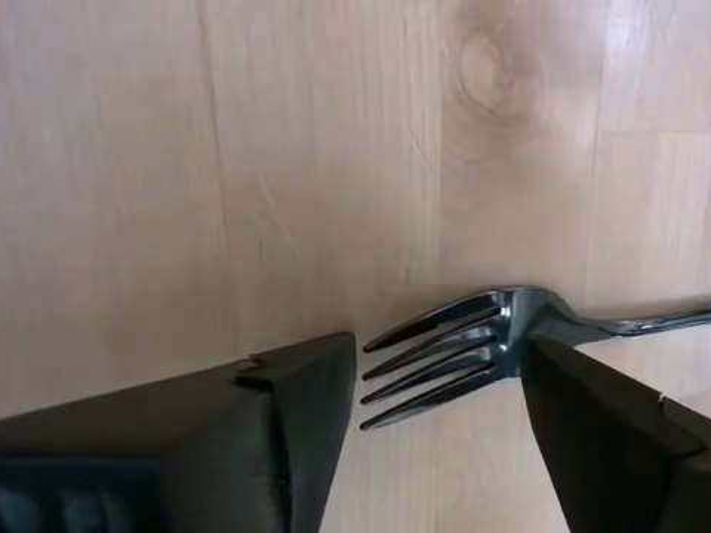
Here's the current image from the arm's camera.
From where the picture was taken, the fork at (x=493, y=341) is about 127 mm away.
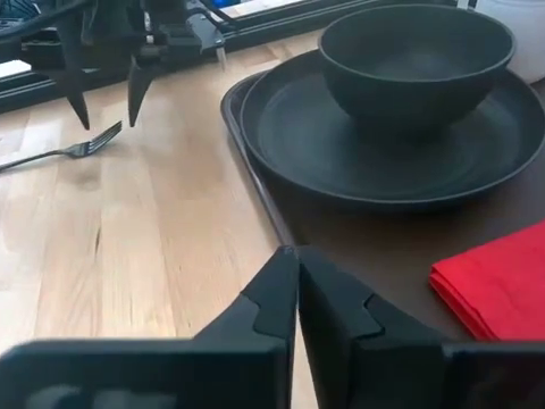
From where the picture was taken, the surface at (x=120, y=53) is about 330 mm away.
